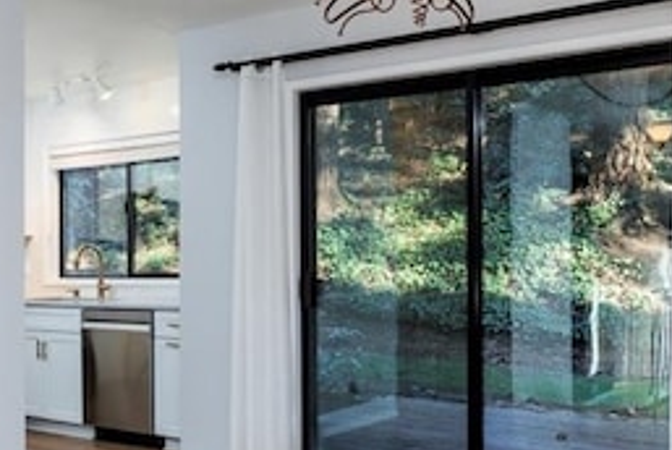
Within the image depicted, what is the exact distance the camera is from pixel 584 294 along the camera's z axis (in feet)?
13.0

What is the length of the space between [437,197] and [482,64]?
648 mm

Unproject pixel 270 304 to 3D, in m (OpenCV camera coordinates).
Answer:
(-0.35, 0.42, 4.59)

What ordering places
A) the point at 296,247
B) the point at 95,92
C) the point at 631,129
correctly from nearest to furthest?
the point at 631,129, the point at 296,247, the point at 95,92

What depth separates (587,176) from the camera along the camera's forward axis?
156 inches

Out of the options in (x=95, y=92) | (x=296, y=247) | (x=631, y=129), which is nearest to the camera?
(x=631, y=129)

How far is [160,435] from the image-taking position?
5452 mm

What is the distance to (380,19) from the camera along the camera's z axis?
172 inches

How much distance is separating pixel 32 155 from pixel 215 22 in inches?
115

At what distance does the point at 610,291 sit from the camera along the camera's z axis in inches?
154

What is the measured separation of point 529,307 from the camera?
4.08 meters

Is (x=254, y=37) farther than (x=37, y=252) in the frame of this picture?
No

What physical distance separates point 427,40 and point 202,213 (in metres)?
1.58

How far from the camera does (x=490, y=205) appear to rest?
4.17 m

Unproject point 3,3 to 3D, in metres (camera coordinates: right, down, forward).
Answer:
(-1.43, -0.95, 3.74)

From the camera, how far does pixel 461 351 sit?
4.24 metres

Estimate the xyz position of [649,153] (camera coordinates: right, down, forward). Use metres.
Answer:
(1.28, -0.29, 3.85)

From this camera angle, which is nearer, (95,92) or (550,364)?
(550,364)

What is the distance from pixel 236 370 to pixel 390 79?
5.54 feet

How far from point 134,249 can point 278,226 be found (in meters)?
2.39

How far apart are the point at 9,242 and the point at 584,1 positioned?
2.65 meters

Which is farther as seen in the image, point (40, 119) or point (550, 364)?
point (40, 119)

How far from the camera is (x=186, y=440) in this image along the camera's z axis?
497cm
